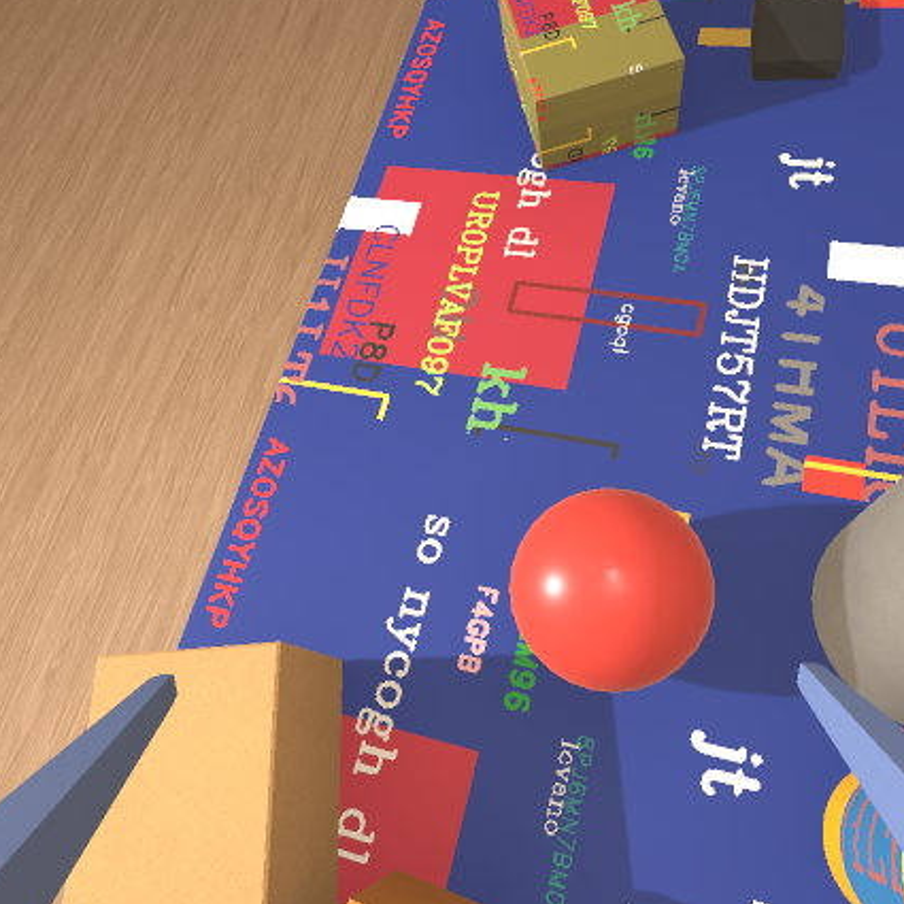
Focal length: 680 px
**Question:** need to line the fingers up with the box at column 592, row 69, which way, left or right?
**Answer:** right

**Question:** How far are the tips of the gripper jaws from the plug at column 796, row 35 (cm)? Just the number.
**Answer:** 30.1

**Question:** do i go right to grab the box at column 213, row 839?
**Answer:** No.

